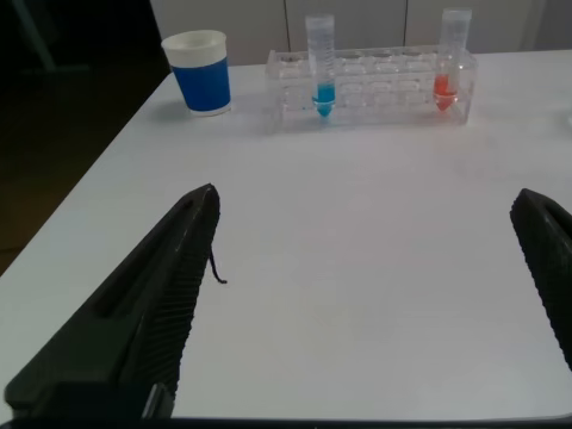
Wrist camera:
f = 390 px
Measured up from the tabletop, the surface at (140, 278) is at 16 centimetres.
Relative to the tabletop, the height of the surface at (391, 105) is 2 centimetres.
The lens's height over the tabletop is 23 centimetres.
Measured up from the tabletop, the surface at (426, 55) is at 7 centimetres.
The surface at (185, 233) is 16 centimetres above the tabletop.
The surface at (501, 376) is 0 centimetres above the tabletop.
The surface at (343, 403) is 0 centimetres above the tabletop.
